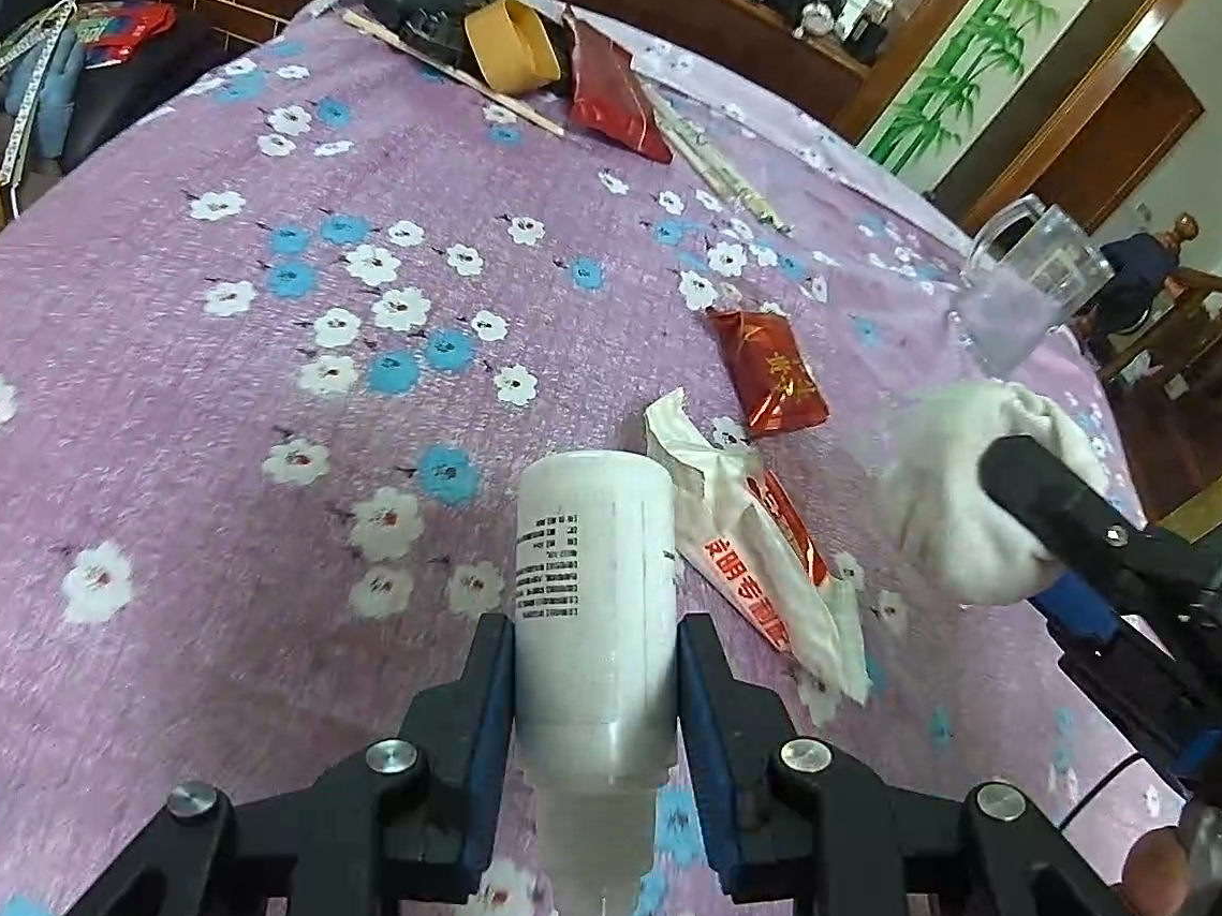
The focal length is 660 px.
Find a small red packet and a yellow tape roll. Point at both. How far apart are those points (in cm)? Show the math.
Small red packet: pixel (771, 371), depth: about 29.6 cm
Yellow tape roll: pixel (508, 46), depth: about 35.8 cm
Gap across the image: about 26.3 cm
Depth gap = 35.8 - 29.6 = 6.2 cm
Distance = sqrt(gap across the image^2 + depth gap^2) = sqrt(26.3^2 + 6.2^2) = 27.0 cm
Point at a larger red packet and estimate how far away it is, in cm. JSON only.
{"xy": [615, 87], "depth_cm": 41.6}
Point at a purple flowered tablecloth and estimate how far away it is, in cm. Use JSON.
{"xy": [159, 395], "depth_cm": 18.8}
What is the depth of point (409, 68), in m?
0.37
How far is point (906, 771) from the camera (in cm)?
23.0
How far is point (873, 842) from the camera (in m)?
0.06
